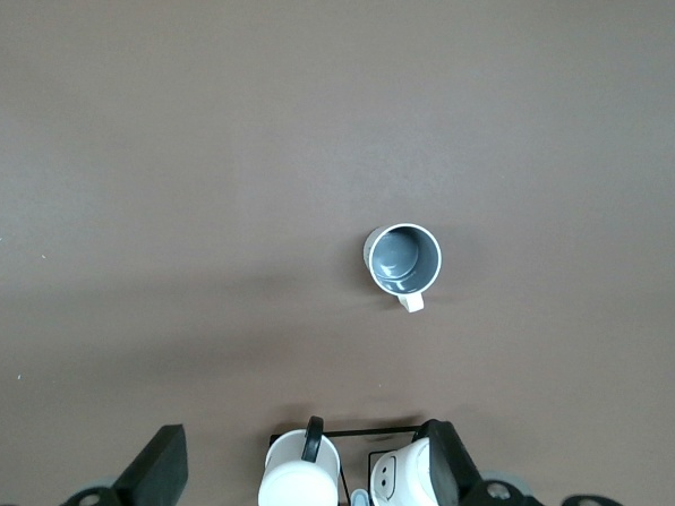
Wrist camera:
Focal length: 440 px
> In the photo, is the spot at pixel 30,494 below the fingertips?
yes
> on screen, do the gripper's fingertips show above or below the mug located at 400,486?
above
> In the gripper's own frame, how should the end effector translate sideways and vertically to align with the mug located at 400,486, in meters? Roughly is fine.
0.08 m right, then 0.21 m down
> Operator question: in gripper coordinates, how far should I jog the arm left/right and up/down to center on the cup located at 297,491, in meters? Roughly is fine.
0.03 m left, then 0.20 m down
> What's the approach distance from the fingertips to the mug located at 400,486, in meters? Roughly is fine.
0.30 m
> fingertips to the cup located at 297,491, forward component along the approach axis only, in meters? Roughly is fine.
0.28 m
